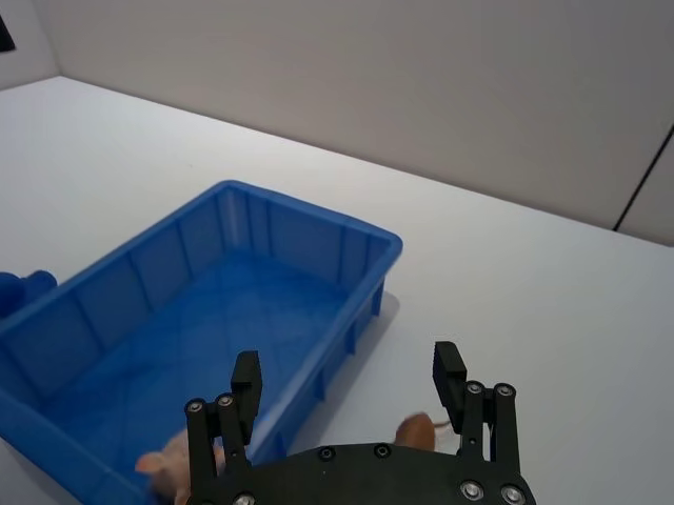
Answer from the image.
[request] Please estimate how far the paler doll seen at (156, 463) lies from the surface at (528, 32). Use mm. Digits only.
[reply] 476
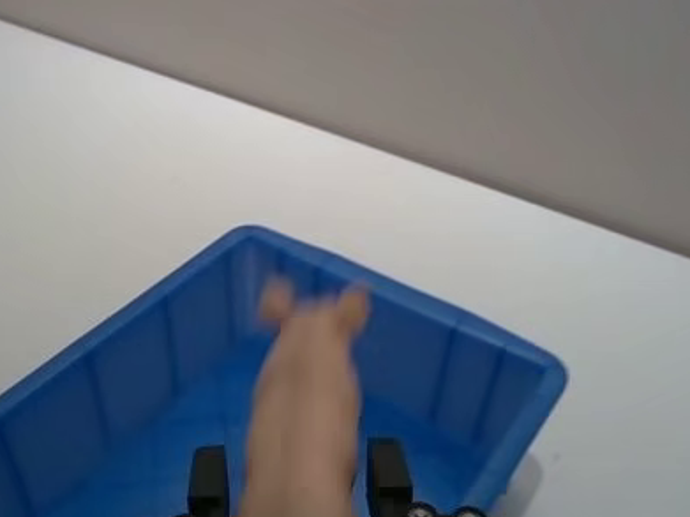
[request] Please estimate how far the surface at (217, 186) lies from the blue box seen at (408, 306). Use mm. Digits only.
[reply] 248
